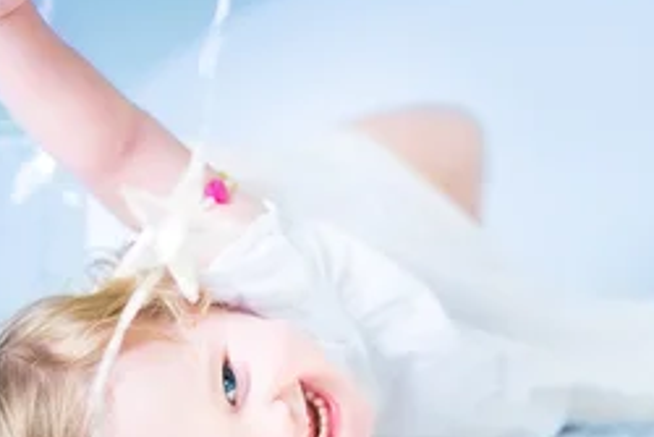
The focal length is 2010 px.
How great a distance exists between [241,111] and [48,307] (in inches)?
31.5

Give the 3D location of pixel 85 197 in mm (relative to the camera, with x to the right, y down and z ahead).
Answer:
(-280, -24, 2323)

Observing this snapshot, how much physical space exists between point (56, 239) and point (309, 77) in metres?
0.35

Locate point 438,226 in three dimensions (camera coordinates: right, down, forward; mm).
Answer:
(111, 8, 2012)

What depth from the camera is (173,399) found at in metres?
1.39

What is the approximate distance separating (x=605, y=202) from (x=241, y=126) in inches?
17.2

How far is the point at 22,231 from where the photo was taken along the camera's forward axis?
7.74 ft

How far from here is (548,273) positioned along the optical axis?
2.35m

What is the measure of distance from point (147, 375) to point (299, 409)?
0.13 meters

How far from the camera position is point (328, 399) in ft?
4.97

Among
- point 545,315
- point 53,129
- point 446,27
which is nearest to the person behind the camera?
point 53,129

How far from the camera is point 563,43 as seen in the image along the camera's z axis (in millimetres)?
2372

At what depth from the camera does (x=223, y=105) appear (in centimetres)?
236

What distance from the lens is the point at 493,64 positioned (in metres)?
2.38

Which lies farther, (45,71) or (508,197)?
(508,197)

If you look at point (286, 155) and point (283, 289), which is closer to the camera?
point (283, 289)

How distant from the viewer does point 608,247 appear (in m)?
2.37

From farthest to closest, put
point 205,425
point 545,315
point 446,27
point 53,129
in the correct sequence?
point 446,27 > point 545,315 > point 53,129 > point 205,425

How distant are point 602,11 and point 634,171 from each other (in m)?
0.19

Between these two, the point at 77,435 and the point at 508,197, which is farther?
the point at 508,197

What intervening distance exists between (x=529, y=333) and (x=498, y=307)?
39mm

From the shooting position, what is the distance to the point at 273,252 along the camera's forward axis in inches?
64.7

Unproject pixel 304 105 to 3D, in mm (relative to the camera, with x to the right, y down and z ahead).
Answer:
(-26, -132, 2360)
